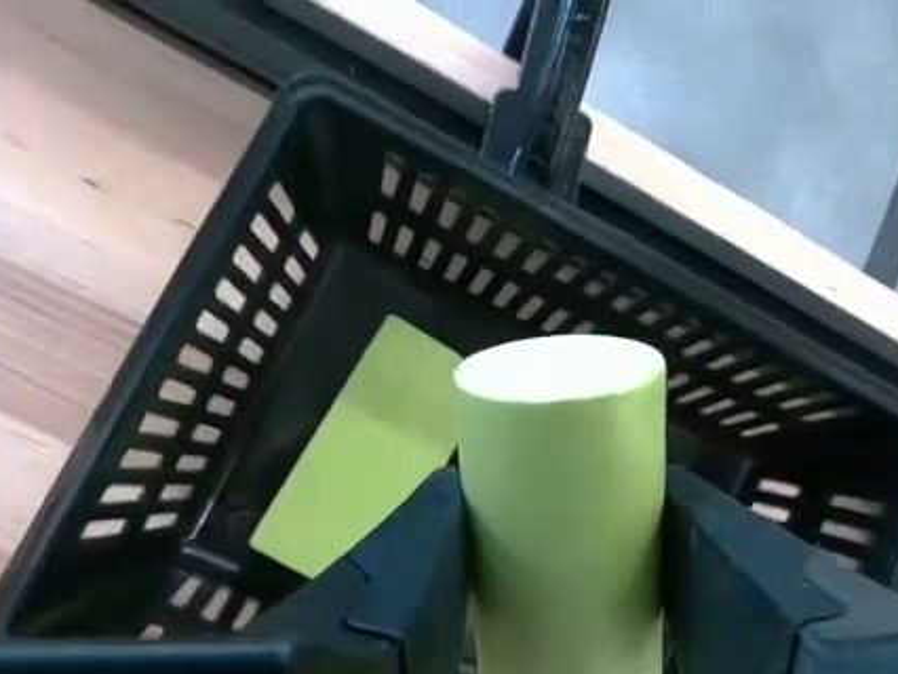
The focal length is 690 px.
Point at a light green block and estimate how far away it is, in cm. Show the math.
Pixel: (382, 441)
Endpoints: (302, 573), (443, 345)
Apparent size = √((443 - 302)² + (573 - 345)²) = 268 px
Real size ≈ 6.1 cm
Depth = focal length · real size / apparent size = 690 · 6.1 / 268 = 15.7 cm
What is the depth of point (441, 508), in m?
0.089
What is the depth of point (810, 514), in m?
0.168
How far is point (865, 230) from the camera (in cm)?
118.0
